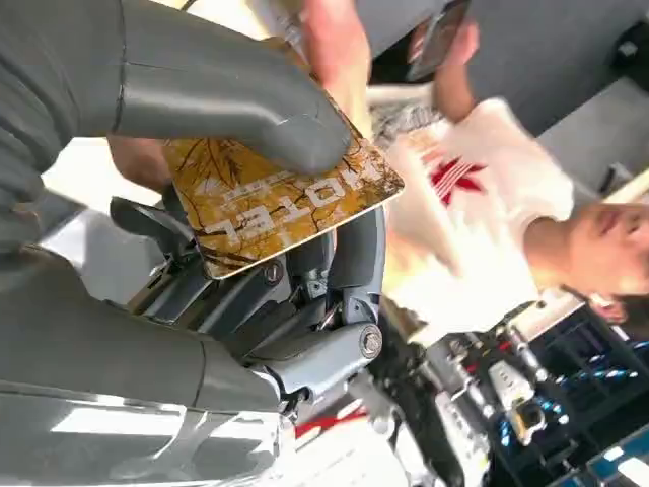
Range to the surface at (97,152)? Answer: Somewhere near 1.6 feet.
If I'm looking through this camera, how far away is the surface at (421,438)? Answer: That's 5.6 feet.
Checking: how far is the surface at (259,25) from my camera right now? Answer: Looks like 1.5 feet.
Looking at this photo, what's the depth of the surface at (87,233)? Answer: The surface at (87,233) sits about 5.1 feet away.
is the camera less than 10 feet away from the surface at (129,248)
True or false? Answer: True
